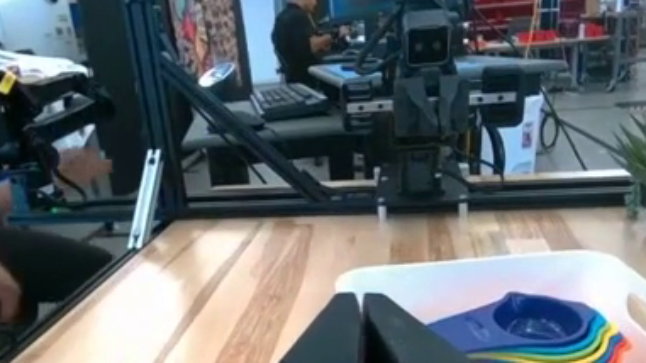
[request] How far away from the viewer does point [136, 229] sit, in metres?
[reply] About 0.723 metres.
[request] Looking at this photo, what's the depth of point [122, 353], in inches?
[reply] About 17.9 inches.
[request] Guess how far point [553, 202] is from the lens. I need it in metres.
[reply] About 0.755 metres.
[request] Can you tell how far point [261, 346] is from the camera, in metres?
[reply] About 0.456 metres.
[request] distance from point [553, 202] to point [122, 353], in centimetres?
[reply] About 58.0 centimetres.
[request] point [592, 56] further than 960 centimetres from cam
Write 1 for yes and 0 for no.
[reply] 0
